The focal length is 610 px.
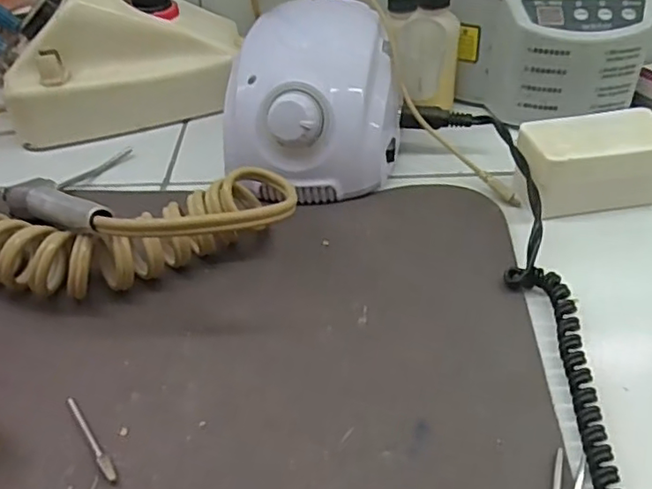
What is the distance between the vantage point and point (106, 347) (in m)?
0.294

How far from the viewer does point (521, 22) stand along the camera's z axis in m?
0.384

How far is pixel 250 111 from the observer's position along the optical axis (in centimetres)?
35.5

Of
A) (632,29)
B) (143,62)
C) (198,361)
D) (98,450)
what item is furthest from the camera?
(143,62)

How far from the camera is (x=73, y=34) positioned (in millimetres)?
412

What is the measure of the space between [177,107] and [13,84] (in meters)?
0.105

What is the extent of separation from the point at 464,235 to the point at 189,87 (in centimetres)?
22.8

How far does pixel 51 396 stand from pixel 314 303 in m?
0.126

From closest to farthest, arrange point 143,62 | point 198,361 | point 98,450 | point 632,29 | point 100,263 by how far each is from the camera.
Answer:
1. point 98,450
2. point 198,361
3. point 100,263
4. point 632,29
5. point 143,62

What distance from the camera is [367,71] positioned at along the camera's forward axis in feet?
1.175

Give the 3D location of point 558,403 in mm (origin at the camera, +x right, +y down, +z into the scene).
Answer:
(100, 69, 257)

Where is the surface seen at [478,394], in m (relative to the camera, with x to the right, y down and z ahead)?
(0.068, 0.067, 0.266)

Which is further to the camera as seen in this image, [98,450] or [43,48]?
[43,48]

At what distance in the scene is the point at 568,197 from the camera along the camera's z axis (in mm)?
343

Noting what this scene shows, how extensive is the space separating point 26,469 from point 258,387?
0.318ft

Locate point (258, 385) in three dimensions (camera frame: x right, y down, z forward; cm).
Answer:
(-3.0, 6.3, 27.3)

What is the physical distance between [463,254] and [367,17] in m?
0.170

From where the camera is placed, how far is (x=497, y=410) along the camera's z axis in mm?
259

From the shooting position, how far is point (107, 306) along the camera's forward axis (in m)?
0.317

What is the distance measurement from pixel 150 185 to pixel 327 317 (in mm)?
167

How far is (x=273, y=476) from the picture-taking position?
0.240m

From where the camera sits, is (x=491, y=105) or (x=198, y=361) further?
(x=491, y=105)

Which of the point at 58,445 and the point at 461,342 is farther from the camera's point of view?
the point at 461,342
